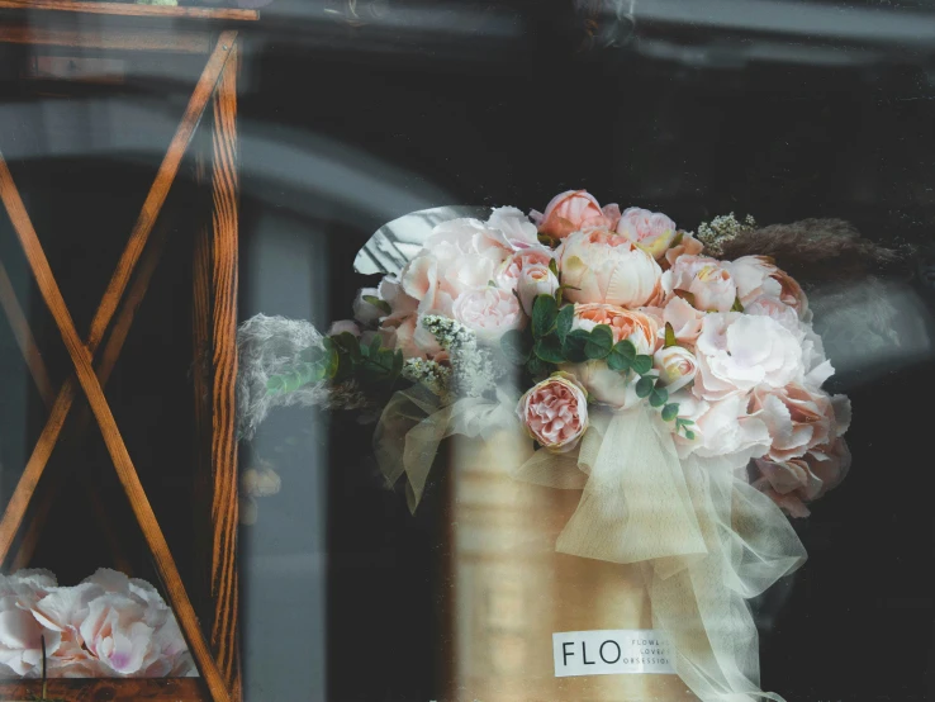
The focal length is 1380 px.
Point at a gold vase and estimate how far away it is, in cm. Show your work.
Location: (528, 589)
Edges: (455, 440), (584, 698)
Span in pixels = sqrt((584 - 455)**2 + (698 - 440)**2) = 288 px
Physical span ~ 23.9 cm
Distance = focal length * physical span / span in pixels = 1380 * 23.9 / 288 = 114.5 cm
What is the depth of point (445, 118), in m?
1.25
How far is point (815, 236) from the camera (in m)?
1.28
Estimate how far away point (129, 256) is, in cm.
114.3
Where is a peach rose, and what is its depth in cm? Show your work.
Location: (608, 270)
Edges: (555, 252), (661, 289)
Span in pixels = sqrt((661 - 555)**2 + (289 - 252)**2) = 112 px
Physical span ~ 9.5 cm
Distance = focal length * physical span / span in pixels = 1380 * 9.5 / 112 = 117.1 cm
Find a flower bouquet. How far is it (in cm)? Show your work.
Location: (594, 413)
Edges: (361, 261), (802, 550)
Span in pixels = sqrt((802 - 361)**2 + (550 - 261)**2) = 527 px
Physical span ~ 44.1 cm
Distance = focal length * physical span / span in pixels = 1380 * 44.1 / 527 = 115.5 cm
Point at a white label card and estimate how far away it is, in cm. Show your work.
Location: (611, 653)
Edges: (554, 653), (670, 651)
Span in pixels = sqrt((670 - 554)**2 + (653 - 651)**2) = 116 px
Physical span ~ 9.6 cm
Distance = focal length * physical span / span in pixels = 1380 * 9.6 / 116 = 114.2 cm
